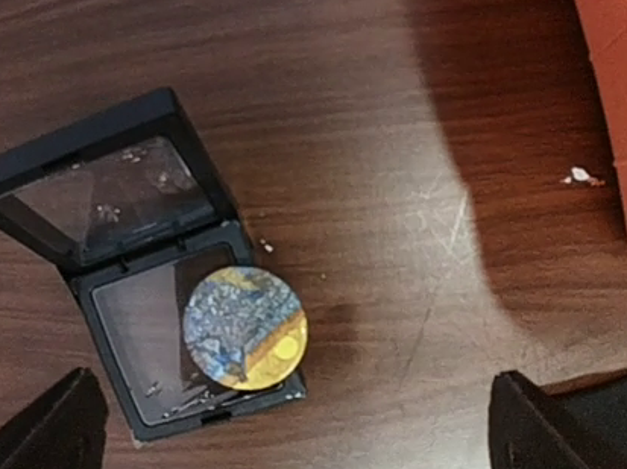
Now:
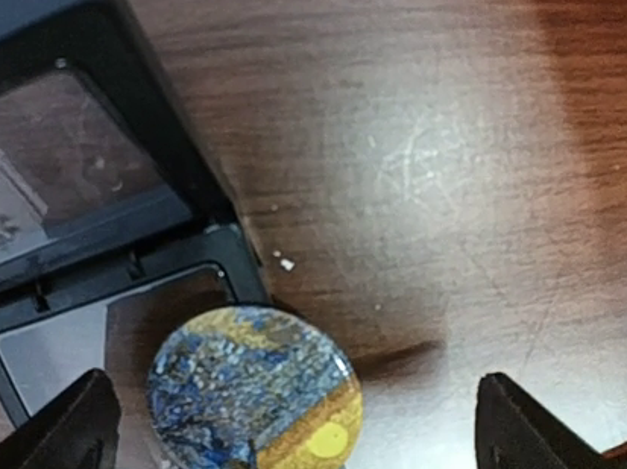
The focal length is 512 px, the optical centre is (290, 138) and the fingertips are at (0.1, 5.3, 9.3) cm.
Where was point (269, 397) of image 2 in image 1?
[253, 319]
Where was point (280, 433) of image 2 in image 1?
[258, 342]
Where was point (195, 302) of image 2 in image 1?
[213, 264]
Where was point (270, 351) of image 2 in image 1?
[254, 291]
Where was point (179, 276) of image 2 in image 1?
[206, 251]
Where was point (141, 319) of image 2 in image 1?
[183, 275]
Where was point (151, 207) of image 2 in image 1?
[193, 210]
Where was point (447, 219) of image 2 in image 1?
[370, 223]
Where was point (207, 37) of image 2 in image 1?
[223, 117]
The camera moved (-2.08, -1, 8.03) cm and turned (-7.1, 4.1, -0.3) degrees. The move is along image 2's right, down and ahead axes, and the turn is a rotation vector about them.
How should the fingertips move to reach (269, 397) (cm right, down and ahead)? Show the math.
In image 1: (253, 319)
Lens distortion: large, but it mostly cancels out here
Without the rotation = (253, 319) rotated by (7.1, -4.1, 0.3) degrees = (217, 251)
Parallax in y = 251 - 397 = -146 px
Pixels from centre = 251 - 138 = 113 px
Depth = (focal length * move down - pixels from centre * move ahead) / parallax = (512 * (-1) - 113 * 8.03) / (-146) = (-512 - 907.39) / (-146) = -1419.39 / (-146) = 9.7 cm
Right of the camera: about -0.4 cm
Down from the camera: about 5.4 cm
Offset = (right, down, depth) - fingertips = (-0.4, 5.4, 9.7) - (0.1, 5.3, 9.3) = (-0.5, 0.1, 0.4) cm
Would the fingertips close on that exact spot? yes
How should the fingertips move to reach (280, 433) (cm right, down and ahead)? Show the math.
In image 1: (258, 342)
Lens distortion: too large to triangulate
Depth by eye: about 9.0 cm
Right of the camera: about -0.2 cm
Down from the camera: about 5.8 cm
Offset = (right, down, depth) - fingertips = (-0.2, 5.8, 9.0) - (0.1, 5.3, 9.3) = (-0.3, 0.5, -0.3) cm
Would the fingertips close on that exact spot? yes
